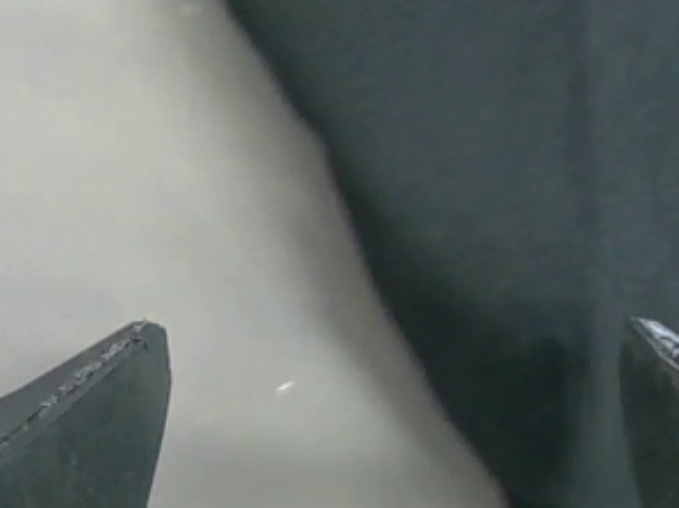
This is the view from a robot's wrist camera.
- Can you measure pixel 80,215 to pixel 345,402 (cm)? Answer in JSON.
- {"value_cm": 6.1}
- I need the actual distance from pixel 648,194 to pixel 228,276, not the on-screen one. I need it in cm. Answer in JSON.
- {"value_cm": 8.4}
- Report the depth difference of pixel 228,276 with respect to pixel 666,349. I need it in cm. Answer in JSON.
- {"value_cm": 4.3}
- From this vantage point, how far off is pixel 648,194 (cm)? Answer in JSON.
- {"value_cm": 17.4}
- Q: distance between pixel 80,10 and pixel 666,349 (cm)? Answer in JSON.
- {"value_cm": 11.9}
- From this vantage point, how far off is pixel 80,10 (cm)? Answer in JSON.
- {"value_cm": 16.6}
- Could you estimate how far pixel 80,215 is from the camera (cm)? Answer in JSON.
- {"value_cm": 16.6}
- Quick one: depth of pixel 345,402 (cm)? Answer in JSON.
- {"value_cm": 17.2}
